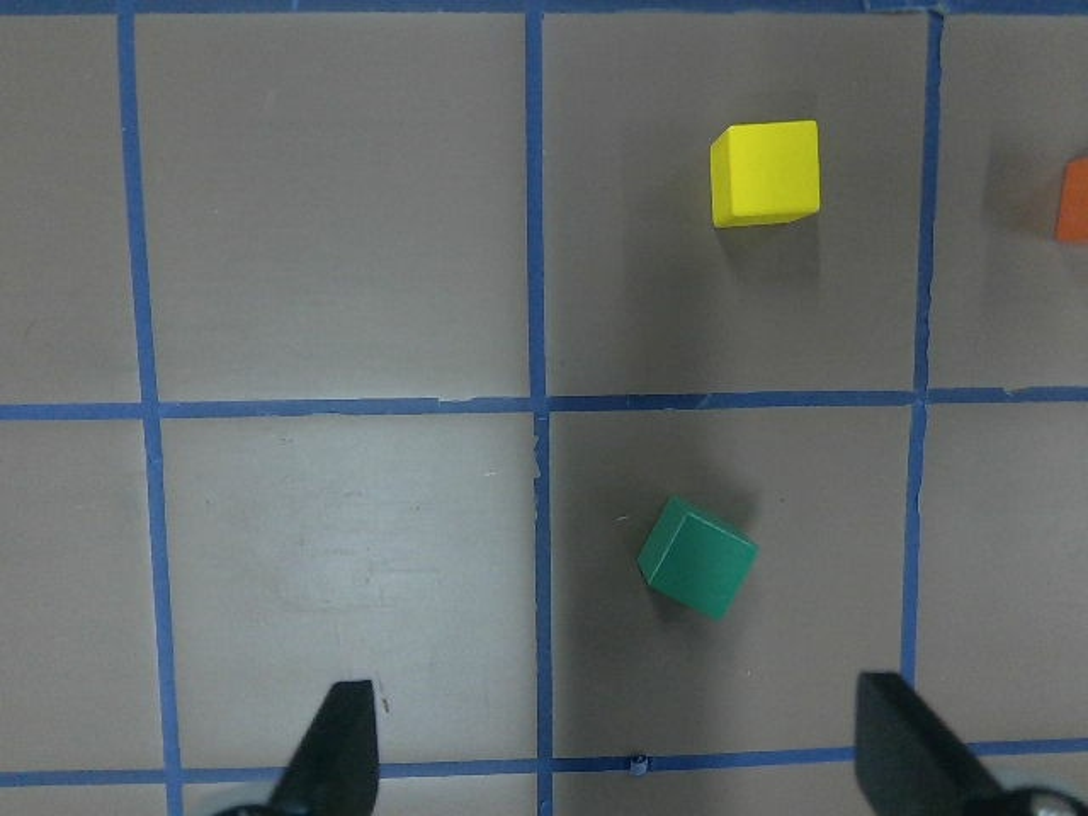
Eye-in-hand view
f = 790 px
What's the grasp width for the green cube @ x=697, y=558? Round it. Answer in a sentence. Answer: The real width of the green cube @ x=697, y=558 is roughly 6 cm.
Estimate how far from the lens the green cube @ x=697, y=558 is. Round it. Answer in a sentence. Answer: In camera coordinates, the green cube @ x=697, y=558 has a depth of 46 cm.
